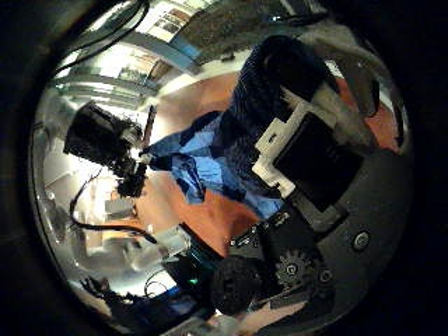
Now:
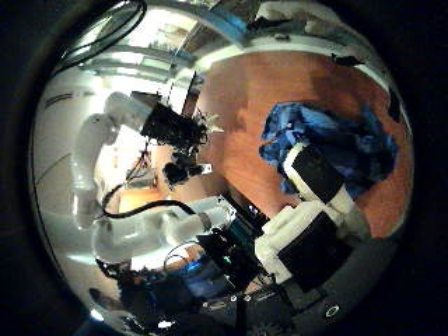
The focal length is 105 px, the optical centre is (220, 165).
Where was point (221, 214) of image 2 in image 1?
[180, 242]
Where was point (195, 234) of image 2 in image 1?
[157, 263]
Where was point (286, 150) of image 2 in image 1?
[201, 187]
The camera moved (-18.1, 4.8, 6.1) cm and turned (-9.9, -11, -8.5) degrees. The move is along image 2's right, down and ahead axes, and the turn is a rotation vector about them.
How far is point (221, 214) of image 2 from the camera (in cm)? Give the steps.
In image 1: (180, 242)
Lens distortion: too large to triangulate
Depth by eye: about 49.8 cm
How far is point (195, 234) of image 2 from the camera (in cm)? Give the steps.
In image 1: (157, 263)
Lens distortion: too large to triangulate
Depth by eye: about 38.7 cm
